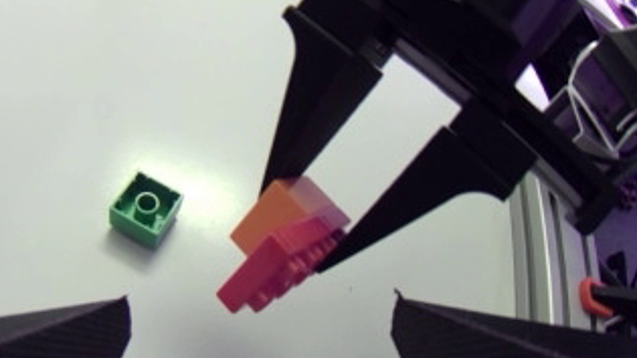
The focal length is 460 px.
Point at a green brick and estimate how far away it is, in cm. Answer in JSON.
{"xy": [142, 213], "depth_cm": 25.0}
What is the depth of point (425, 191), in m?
0.142
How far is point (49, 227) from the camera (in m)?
0.250
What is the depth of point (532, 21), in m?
0.084
